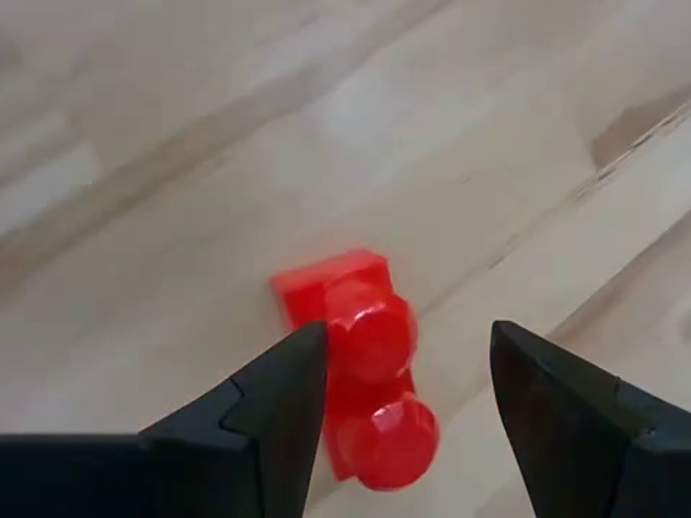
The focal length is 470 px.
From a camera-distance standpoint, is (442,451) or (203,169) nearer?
(203,169)

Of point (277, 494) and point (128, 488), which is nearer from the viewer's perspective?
point (128, 488)

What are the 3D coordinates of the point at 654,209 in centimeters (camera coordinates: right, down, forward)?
(13.6, -2.2, 19.6)

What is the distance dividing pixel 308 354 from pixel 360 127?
0.085 metres

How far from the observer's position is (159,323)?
13.5 centimetres

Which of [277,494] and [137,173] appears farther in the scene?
[137,173]

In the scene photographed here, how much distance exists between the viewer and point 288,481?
0.245ft

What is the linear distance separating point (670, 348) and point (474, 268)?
0.124 meters

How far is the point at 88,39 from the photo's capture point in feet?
0.392

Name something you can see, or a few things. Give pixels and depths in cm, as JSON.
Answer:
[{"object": "glossy red two-stud plastic block", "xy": [364, 366], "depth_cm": 11.4}]

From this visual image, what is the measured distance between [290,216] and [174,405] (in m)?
0.065

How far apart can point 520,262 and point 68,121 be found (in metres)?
0.151

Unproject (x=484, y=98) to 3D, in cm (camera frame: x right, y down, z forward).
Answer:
(4.8, -5.6, 16.0)

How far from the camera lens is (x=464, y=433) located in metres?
0.178

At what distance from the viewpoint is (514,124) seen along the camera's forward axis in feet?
0.543

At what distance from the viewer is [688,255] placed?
20.9 cm

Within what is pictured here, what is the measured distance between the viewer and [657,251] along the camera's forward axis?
20.1 centimetres

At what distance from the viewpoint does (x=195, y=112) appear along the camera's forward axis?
13.0cm
